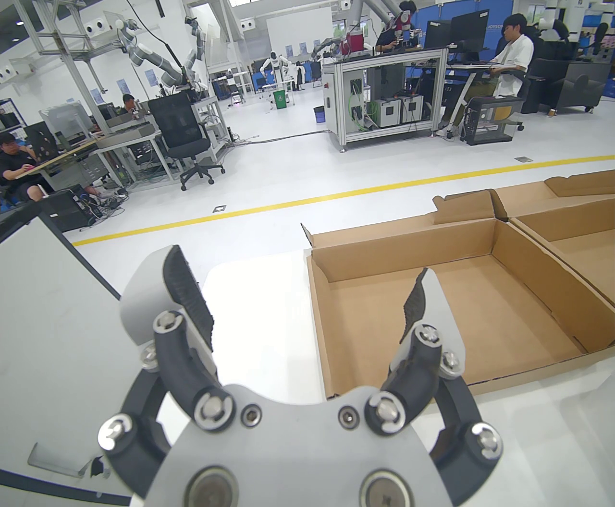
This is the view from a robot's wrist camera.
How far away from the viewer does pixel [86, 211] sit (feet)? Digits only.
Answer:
8.7
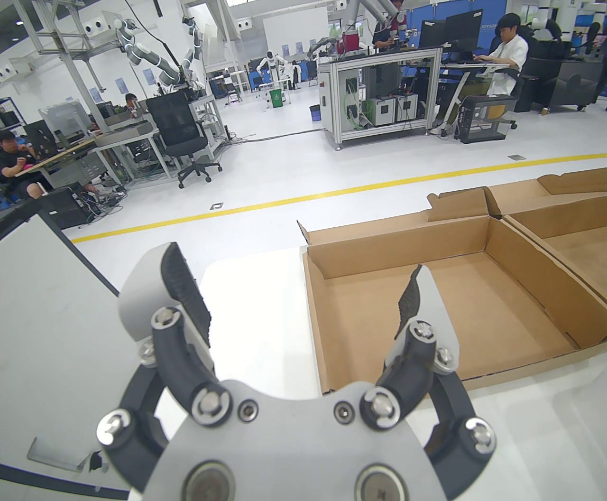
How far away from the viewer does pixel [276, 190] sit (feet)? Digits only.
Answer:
7.7
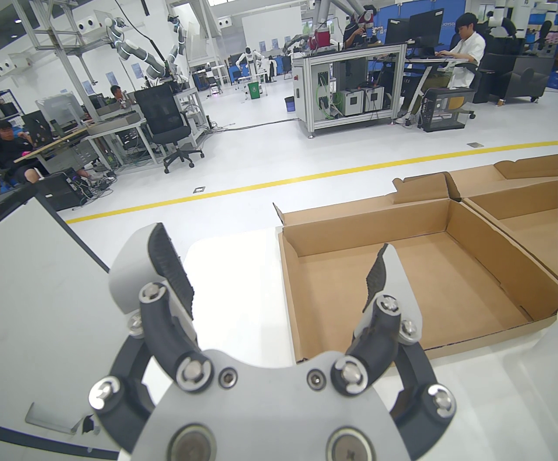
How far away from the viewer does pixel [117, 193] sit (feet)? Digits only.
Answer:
8.9
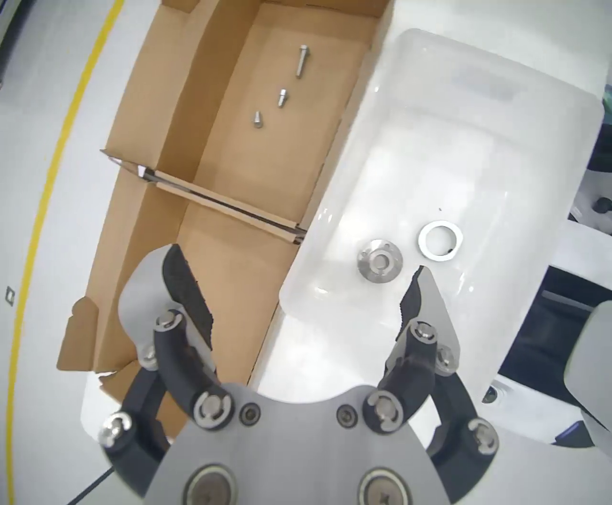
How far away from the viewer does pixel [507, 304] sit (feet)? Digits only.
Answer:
0.9
